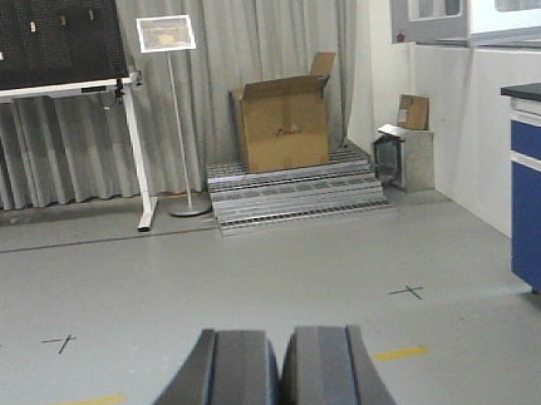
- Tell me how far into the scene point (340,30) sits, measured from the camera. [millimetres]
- 3980 millimetres
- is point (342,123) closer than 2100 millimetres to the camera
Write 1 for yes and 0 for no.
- 0
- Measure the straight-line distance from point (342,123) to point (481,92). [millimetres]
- 1301 millimetres
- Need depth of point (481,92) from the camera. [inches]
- 115.2 inches
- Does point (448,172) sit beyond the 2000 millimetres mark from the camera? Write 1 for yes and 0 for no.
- 1
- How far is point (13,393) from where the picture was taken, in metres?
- 1.930 metres
